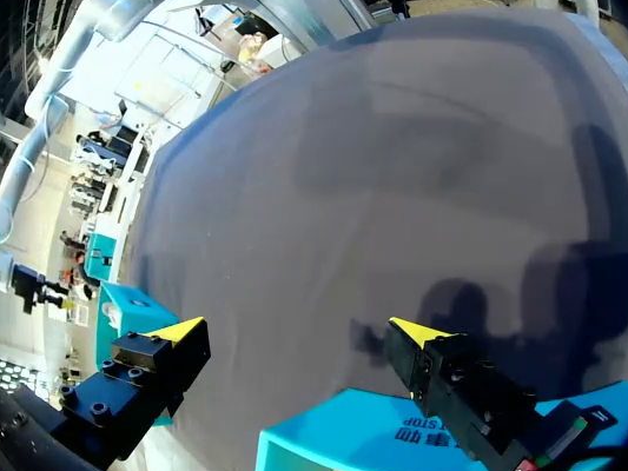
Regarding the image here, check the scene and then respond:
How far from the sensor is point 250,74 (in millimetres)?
2287

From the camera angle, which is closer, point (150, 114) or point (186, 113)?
point (186, 113)

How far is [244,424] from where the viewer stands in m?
0.303

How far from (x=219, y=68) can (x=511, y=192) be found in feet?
12.867

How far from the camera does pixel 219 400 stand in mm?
345

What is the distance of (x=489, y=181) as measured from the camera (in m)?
0.221

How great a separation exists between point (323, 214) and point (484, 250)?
0.209m

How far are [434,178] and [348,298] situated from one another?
0.173 meters

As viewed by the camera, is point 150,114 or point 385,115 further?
point 150,114

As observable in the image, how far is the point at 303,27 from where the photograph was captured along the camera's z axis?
0.634 metres

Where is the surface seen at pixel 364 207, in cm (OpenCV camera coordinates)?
(6.3, -3.4, 30.4)

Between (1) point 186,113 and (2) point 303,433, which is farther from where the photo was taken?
(1) point 186,113

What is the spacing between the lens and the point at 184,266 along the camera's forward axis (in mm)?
511

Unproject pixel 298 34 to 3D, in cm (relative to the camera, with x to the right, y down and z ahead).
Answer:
(-4.3, -73.7, 69.6)

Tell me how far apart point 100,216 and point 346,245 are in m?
4.941

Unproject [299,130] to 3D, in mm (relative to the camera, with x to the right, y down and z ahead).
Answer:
(-23, -186, 412)

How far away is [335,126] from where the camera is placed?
0.368 m

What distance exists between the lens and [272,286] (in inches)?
13.75

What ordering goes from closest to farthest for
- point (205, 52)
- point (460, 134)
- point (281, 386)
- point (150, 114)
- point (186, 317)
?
point (460, 134), point (281, 386), point (186, 317), point (205, 52), point (150, 114)

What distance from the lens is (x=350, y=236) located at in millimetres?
304

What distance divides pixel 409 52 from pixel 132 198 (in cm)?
164.0

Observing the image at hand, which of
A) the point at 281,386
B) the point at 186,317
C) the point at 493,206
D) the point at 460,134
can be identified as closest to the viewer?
the point at 493,206

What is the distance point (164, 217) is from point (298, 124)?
1.690ft
